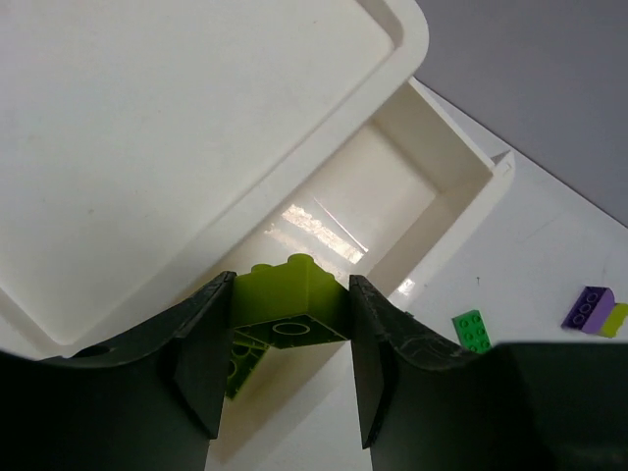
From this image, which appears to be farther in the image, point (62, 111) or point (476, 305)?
point (476, 305)

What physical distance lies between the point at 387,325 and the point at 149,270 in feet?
0.458

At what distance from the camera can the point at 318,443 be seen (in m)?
0.432

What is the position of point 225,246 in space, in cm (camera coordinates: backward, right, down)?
(-19.1, -4.0, 0.4)

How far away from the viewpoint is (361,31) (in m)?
0.216

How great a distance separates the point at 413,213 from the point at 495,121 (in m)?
0.258

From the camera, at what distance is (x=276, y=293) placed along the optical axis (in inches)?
4.96

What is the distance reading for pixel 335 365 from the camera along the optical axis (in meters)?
0.215

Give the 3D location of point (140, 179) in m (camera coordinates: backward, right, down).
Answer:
(-0.198, -0.085, -0.031)

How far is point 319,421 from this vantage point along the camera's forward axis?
434mm

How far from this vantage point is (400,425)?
0.070 m

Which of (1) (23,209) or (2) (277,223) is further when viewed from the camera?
(2) (277,223)

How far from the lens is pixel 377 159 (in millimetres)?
292

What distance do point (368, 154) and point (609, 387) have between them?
27.1 centimetres

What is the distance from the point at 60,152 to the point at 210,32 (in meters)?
0.100

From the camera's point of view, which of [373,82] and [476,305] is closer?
[373,82]

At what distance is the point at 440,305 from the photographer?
1.511 feet
